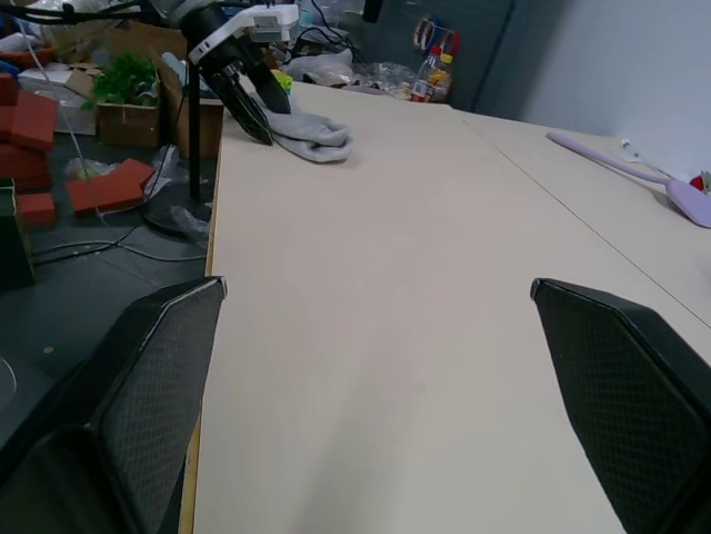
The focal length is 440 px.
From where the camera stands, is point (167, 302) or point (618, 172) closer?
point (167, 302)

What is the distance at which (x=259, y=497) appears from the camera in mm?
171

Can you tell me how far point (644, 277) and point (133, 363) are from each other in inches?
17.64

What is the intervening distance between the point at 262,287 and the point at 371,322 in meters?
0.072

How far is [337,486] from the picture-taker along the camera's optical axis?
0.181 m

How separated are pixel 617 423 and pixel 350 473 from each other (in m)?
0.140

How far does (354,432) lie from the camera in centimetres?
20.3

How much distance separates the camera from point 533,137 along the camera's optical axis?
753mm

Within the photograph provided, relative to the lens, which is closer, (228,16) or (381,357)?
(381,357)

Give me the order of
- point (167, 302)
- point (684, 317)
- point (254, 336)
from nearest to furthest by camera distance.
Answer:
point (167, 302) < point (254, 336) < point (684, 317)

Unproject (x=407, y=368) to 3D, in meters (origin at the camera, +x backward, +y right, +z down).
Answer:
(-0.241, 0.028, 0.059)

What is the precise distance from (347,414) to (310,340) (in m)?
0.051

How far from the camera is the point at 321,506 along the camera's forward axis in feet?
0.567

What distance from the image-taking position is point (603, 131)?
92.3cm

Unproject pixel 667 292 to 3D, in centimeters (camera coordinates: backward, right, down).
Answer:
(-38.5, 27.7, 2.7)

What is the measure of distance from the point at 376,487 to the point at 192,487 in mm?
74

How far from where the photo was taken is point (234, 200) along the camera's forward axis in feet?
1.190

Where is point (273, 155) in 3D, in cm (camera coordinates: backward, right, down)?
(-44.9, -8.4, -10.9)

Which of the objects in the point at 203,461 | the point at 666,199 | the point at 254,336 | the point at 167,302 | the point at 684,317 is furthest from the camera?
the point at 666,199

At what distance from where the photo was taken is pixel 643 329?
6.8 cm

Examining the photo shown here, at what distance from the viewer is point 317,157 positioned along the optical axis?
0.449 meters

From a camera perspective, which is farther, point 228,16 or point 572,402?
point 228,16

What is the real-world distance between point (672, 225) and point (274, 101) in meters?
0.506
